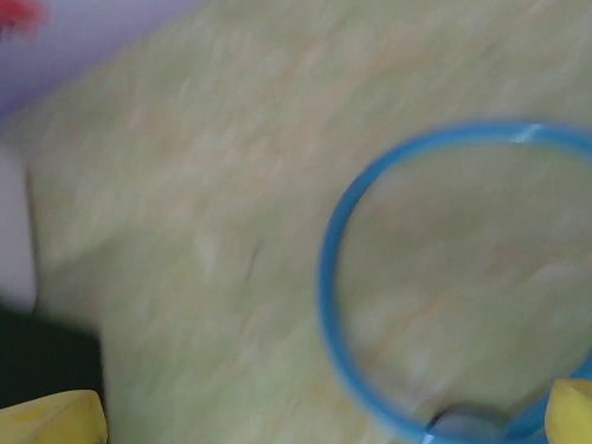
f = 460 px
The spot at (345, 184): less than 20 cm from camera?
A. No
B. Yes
A. No
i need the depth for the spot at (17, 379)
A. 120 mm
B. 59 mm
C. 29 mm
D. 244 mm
D. 244 mm
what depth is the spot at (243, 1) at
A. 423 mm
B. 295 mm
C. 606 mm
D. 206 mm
A. 423 mm
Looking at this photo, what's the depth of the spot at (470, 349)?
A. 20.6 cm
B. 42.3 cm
A. 20.6 cm
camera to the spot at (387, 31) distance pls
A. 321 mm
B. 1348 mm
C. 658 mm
A. 321 mm
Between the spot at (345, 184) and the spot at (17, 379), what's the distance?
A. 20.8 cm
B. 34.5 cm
A. 20.8 cm
